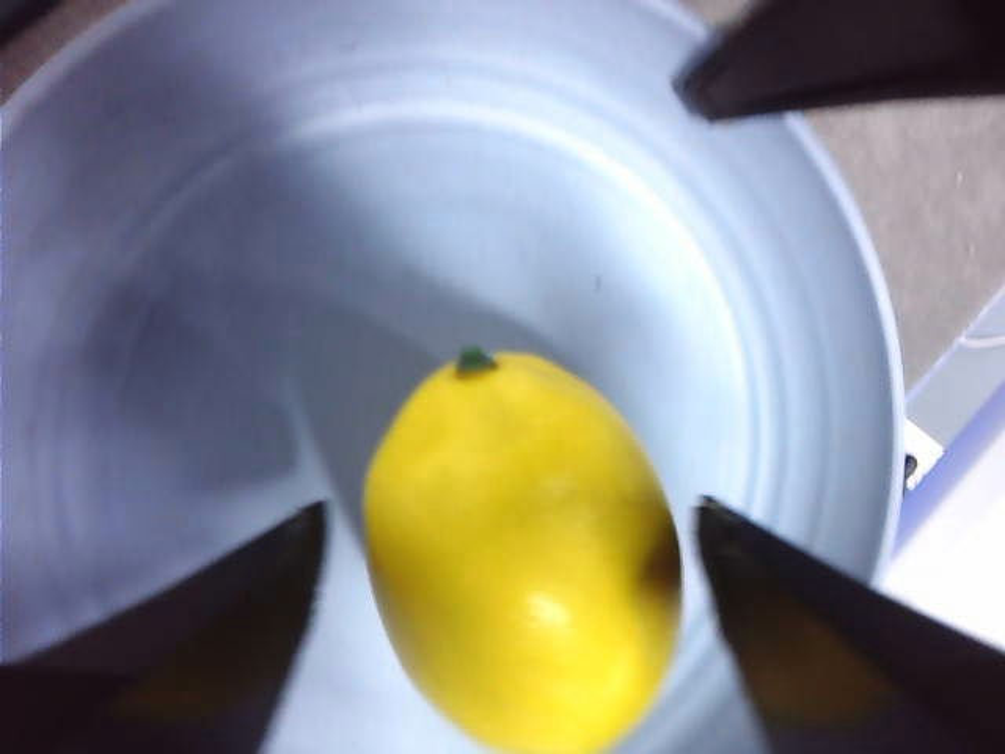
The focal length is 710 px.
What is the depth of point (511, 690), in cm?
11.3
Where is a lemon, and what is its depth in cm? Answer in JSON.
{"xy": [528, 550], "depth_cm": 11.3}
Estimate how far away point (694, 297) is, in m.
0.219
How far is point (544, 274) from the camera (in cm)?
21.2
